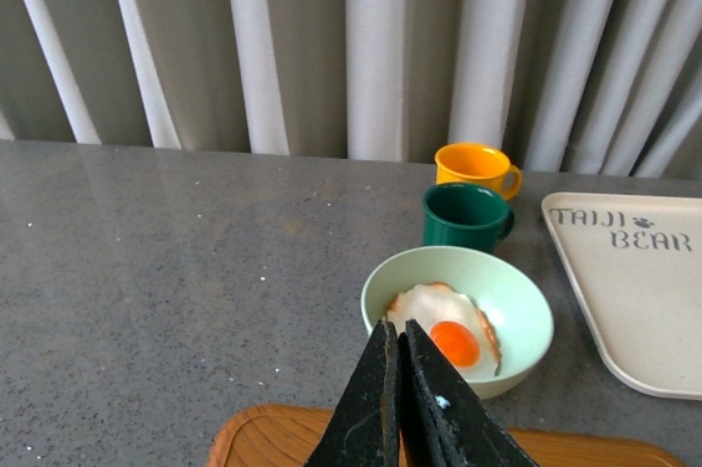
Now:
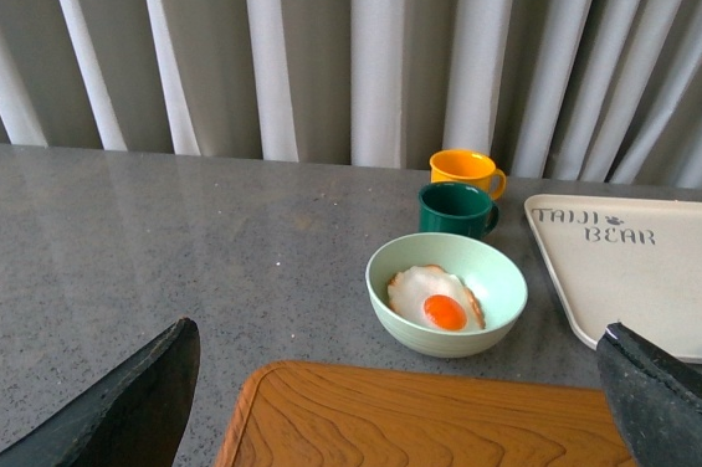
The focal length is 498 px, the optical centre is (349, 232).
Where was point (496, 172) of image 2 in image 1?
[510, 169]
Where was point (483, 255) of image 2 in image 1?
[498, 272]
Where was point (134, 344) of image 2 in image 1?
[92, 383]
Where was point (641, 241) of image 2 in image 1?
[675, 248]
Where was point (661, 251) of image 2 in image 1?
[699, 260]
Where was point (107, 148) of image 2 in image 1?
[79, 141]
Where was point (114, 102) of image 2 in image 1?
[84, 91]
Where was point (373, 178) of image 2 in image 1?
[371, 173]
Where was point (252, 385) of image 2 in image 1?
[226, 440]
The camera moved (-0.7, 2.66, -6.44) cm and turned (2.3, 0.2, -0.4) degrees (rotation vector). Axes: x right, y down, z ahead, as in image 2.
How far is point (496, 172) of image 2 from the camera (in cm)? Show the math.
Same point in image 1: (510, 169)
Lens distortion: small
With the camera's turn undone = (510, 169) rotated by (-2.3, -0.2, 0.4) degrees = (508, 190)
Parallax in y = 190 - 172 = 18 px
Pixels from centre = 190 - 232 = -42 px
Depth = (focal length * move down - pixels from centre * move ahead) / parallax = (498 * 2.66 - (-42) * (-6.44)) / 18 = (1324.68 - 270.48) / 18 = 1054.2 / 18 = 58.6 cm
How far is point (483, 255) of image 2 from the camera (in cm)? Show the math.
Same point in image 1: (498, 272)
Lens distortion: small
With the camera's turn undone = (498, 272) rotated by (-2.3, -0.2, 0.4) degrees = (496, 293)
Parallax in y = 293 - 255 = 38 px
Pixels from centre = 293 - 232 = 61 px
Depth = (focal length * move down - pixels from centre * move ahead) / parallax = (498 * 2.66 - 61 * (-6.44)) / 38 = (1324.68 - (-392.84)) / 38 = 1717.52 / 38 = 45.2 cm
